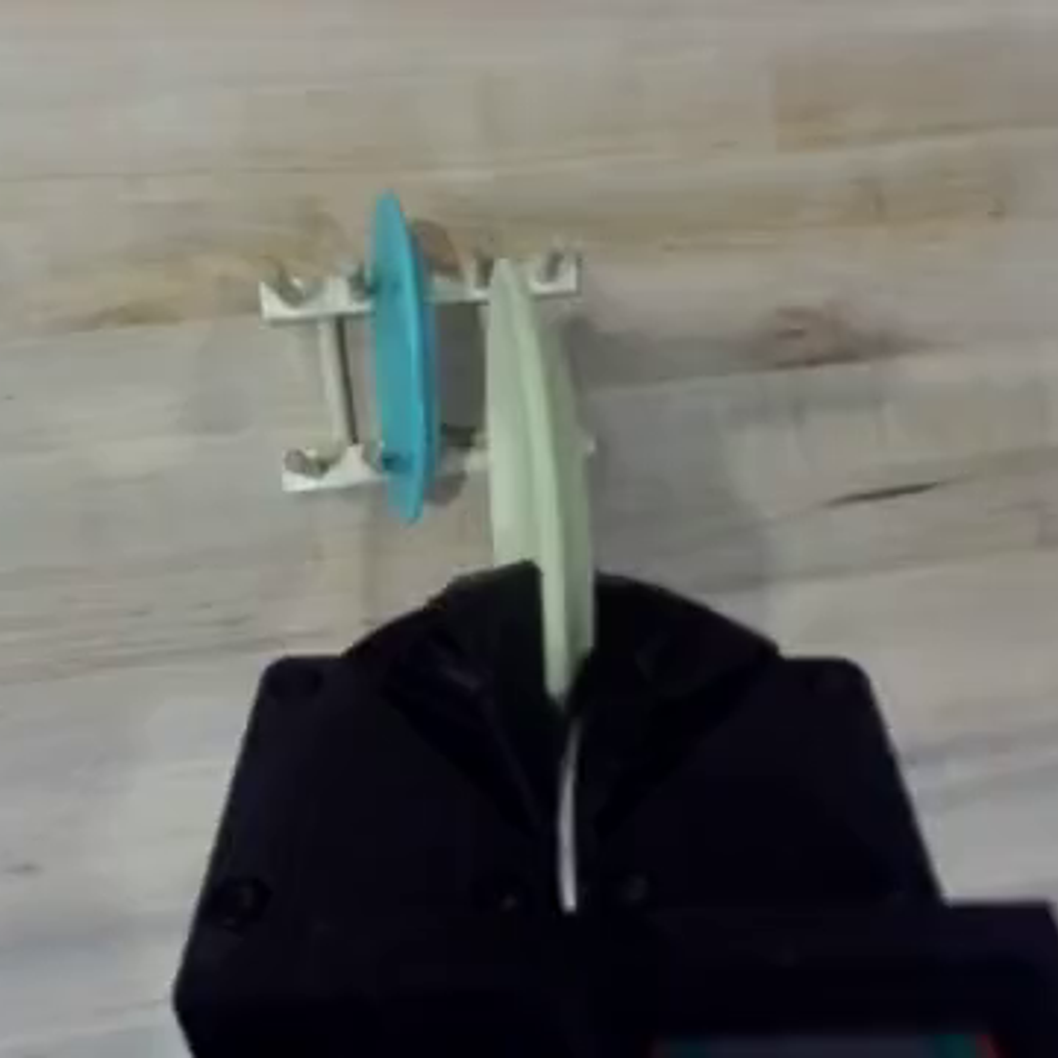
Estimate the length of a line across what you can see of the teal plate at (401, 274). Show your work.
Real size ≈ 10.7 cm
Opposite edges: (395, 197), (413, 520)
Apparent size = sqrt((413 - 395)^2 + (520 - 197)^2) = 324 px
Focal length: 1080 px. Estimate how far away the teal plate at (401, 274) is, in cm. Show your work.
Distance from the camera = focal length * real size / apparent size = 1080 * 10.7 / 324 = 35.7 cm
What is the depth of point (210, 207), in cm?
43.5
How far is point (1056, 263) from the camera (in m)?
0.471
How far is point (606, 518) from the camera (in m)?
0.453
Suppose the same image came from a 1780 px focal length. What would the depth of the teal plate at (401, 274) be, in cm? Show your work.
Distance from the camera = focal length * real size / apparent size = 1780 * 10.7 / 324 = 58.8 cm
